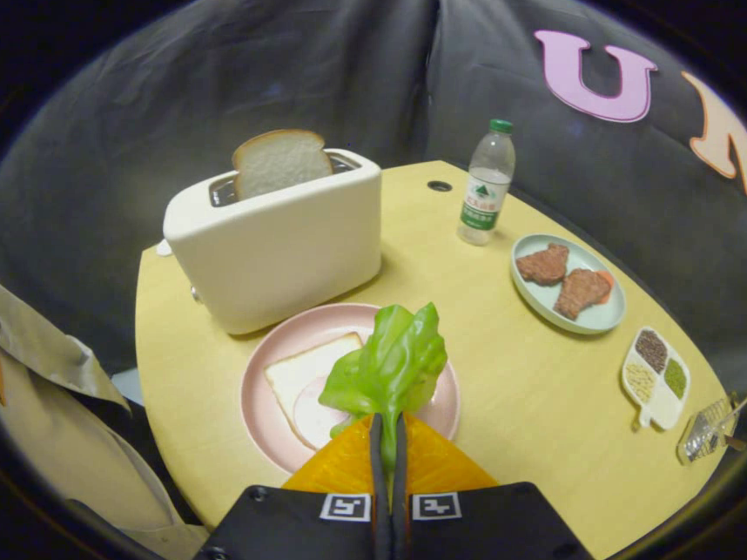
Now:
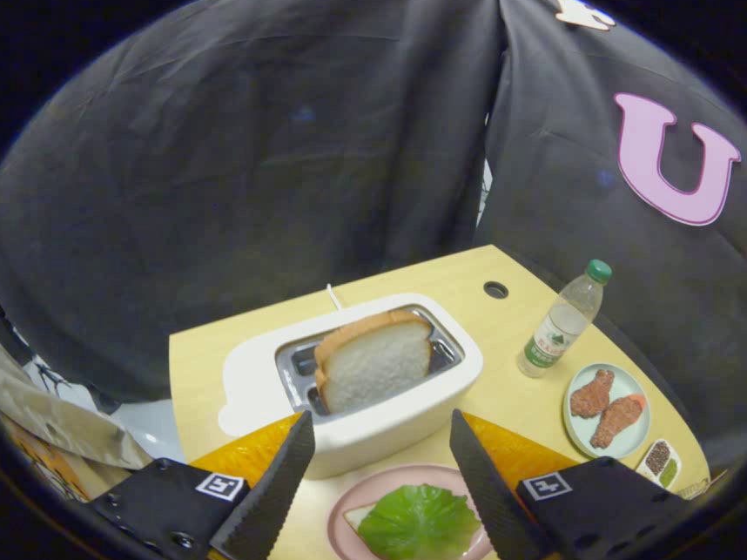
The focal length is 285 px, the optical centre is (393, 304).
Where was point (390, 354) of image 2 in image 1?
[291, 160]
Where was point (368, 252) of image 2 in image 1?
hidden
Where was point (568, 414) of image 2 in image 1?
[519, 277]
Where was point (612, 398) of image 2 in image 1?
[570, 268]
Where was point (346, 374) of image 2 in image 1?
[254, 172]
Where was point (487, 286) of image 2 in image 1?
[431, 184]
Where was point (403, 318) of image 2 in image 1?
[298, 132]
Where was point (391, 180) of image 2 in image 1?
[339, 115]
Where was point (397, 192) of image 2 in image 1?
[347, 126]
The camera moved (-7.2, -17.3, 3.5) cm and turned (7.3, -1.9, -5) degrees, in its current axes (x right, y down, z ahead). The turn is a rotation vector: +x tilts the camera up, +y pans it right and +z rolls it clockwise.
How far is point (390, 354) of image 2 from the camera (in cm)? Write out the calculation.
In image 1: (291, 160)
Lens distortion: too large to triangulate
Depth ≈ 20.4 cm
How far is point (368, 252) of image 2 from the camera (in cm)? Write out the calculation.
In image 1: hidden, so can't triangulate
Depth ≈ 76.7 cm
